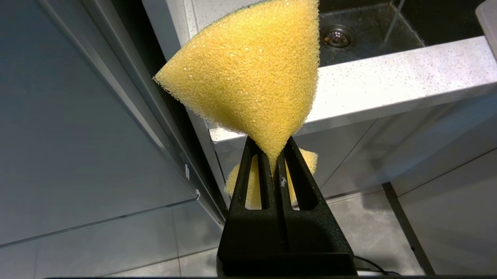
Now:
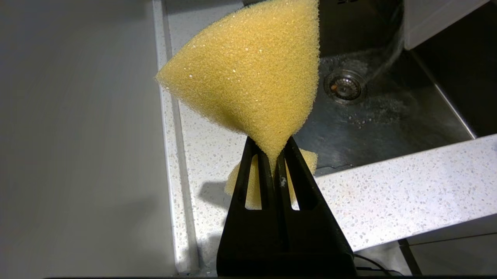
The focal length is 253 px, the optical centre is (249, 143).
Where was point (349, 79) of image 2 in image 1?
[340, 32]
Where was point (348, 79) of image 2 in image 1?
[339, 32]
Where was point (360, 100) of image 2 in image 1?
[351, 48]
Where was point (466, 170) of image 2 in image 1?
[428, 64]
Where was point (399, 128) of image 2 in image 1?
hidden
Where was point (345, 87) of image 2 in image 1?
[337, 39]
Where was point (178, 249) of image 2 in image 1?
hidden
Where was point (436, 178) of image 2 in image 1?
[404, 69]
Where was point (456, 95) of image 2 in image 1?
[432, 39]
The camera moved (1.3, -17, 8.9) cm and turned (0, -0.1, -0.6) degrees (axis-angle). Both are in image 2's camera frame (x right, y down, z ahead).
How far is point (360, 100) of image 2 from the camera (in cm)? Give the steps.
In image 1: (351, 48)
Lens distortion: small
With the camera's turn undone = (351, 48) rotated by (0, 0.1, 0.6) degrees = (353, 49)
Disparity in y = 49 - 100 = -51 px
Pixels from centre = 49 - 143 = -94 px
Depth = (focal length × move down - pixels from centre × move ahead) / disparity = (253 × (-17) - (-94) × 8.9) / (-51) = (-4301 - (-836.6)) / (-51) = -3464.4 / (-51) = 67.9 cm
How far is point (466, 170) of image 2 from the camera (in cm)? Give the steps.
In image 1: (428, 64)
Lens distortion: small
With the camera's turn undone = (428, 64) rotated by (0, 0.1, 0.6) degrees = (429, 66)
Disparity in y = 66 - 170 = -104 px
Pixels from centre = 66 - 143 = -77 px
Depth = (focal length × move down - pixels from centre × move ahead) / disparity = (253 × (-17) - (-77) × 8.9) / (-104) = (-4301 - (-685.3)) / (-104) = -3615.7 / (-104) = 34.8 cm
